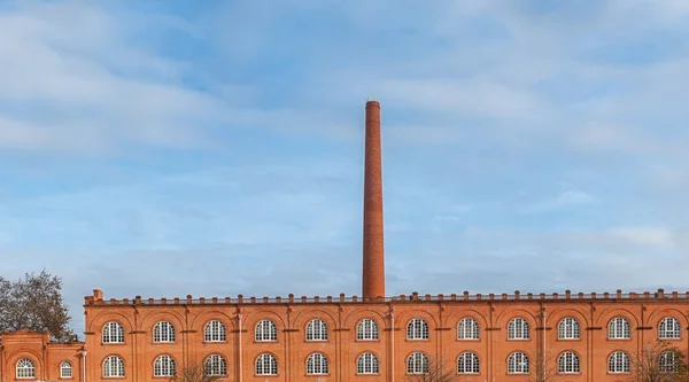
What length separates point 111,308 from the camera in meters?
66.7

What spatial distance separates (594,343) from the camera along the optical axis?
64188mm

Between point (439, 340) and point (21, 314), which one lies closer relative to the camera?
point (439, 340)

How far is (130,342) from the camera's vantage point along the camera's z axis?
6625cm

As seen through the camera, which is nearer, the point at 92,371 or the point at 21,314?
the point at 92,371

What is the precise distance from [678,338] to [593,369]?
25.4ft

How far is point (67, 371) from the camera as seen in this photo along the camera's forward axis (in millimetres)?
66125

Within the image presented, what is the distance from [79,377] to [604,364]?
4622cm

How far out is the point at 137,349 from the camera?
66062 mm

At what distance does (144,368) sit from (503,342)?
32.0 metres

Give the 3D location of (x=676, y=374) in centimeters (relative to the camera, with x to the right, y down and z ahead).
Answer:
(2709, 1497, 6016)

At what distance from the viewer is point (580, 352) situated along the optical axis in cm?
6425

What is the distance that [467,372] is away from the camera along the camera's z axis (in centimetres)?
6488

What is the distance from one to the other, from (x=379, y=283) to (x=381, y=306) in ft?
20.3

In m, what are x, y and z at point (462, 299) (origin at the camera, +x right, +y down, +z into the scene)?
(10.47, 9.71, 65.69)

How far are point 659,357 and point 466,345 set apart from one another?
16.2 metres

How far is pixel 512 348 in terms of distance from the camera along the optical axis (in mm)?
64875

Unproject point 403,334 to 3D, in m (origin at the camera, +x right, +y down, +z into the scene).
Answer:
(5.24, 12.72, 65.44)

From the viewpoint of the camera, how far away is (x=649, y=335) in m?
63.8

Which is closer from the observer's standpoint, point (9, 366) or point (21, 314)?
point (9, 366)

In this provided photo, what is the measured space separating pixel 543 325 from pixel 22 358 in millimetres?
46466
